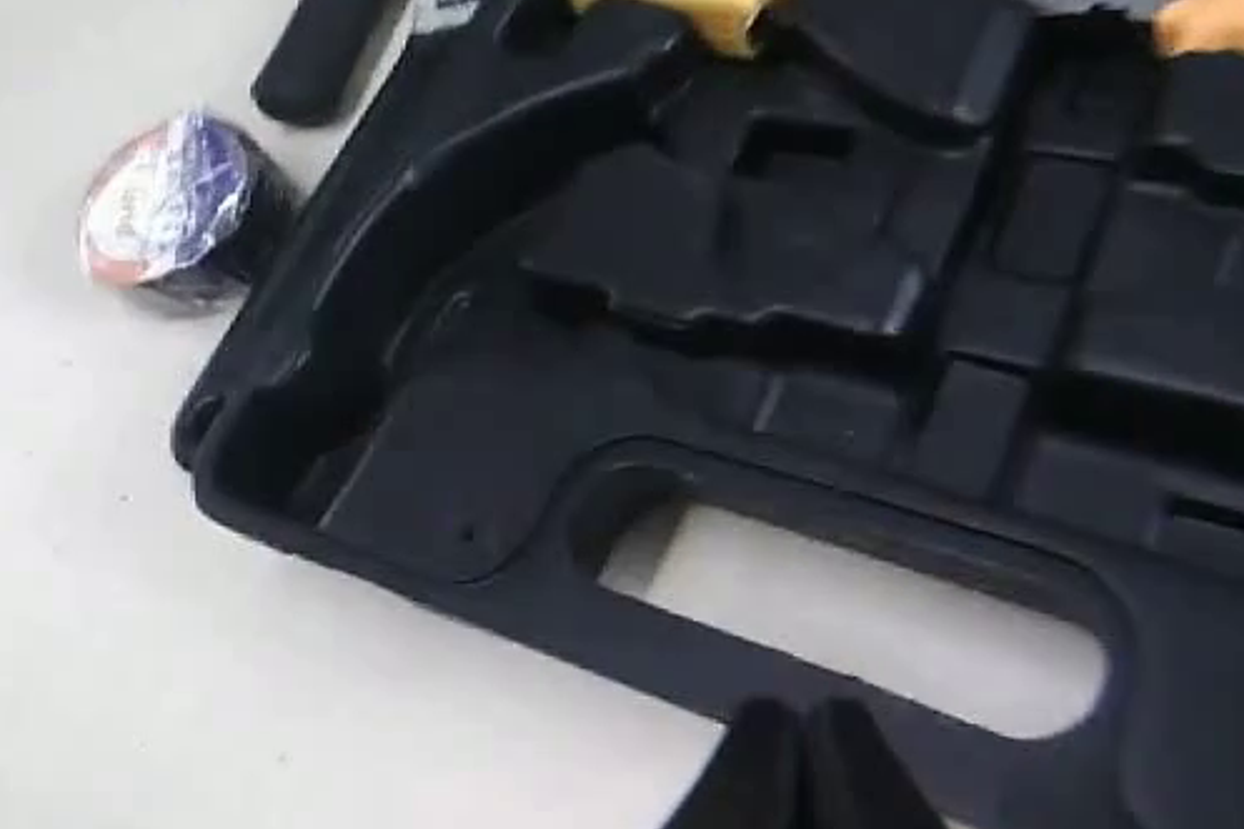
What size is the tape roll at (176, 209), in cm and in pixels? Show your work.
Real span ≈ 4.9 cm
Edges: (146, 294), (231, 124)
Span in pixels = √((231 − 146)² + (294 − 124)²) = 190 px
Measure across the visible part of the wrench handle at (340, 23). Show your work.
Real span ≈ 2.4 cm
Edges: (299, 1), (372, 40)
Span in pixels = √((372 − 299)² + (40 − 1)²) = 83 px
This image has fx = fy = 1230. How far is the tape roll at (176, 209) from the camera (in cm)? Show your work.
Distance = focal length × real span / span in pixels = 1230 × 4.9 / 190 = 31.7 cm
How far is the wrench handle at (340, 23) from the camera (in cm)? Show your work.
Distance = focal length × real span / span in pixels = 1230 × 2.4 / 83 = 35.6 cm
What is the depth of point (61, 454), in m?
0.303
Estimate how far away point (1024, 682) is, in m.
0.212
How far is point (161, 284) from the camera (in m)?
0.300
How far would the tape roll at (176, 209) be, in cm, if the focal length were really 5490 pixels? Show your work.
Distance = focal length × real span / span in pixels = 5490 × 4.9 / 190 = 141.6 cm
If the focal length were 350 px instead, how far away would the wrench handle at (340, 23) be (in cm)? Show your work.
Distance = focal length × real span / span in pixels = 350 × 2.4 / 83 = 10.1 cm
